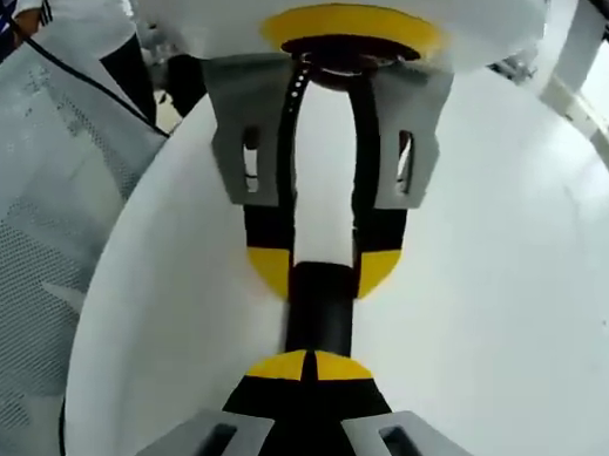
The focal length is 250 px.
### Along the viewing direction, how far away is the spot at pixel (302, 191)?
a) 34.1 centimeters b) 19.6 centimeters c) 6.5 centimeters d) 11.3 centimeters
b) 19.6 centimeters

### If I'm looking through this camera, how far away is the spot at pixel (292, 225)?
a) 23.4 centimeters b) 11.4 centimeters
b) 11.4 centimeters

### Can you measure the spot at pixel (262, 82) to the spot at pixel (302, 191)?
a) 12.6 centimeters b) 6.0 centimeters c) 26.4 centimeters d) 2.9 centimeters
a) 12.6 centimeters

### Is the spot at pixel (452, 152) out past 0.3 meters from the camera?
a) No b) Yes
a) No

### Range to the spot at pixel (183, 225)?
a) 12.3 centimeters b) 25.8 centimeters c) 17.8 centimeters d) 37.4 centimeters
c) 17.8 centimeters

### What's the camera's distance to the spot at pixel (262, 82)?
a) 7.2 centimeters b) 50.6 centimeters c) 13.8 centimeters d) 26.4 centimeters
a) 7.2 centimeters

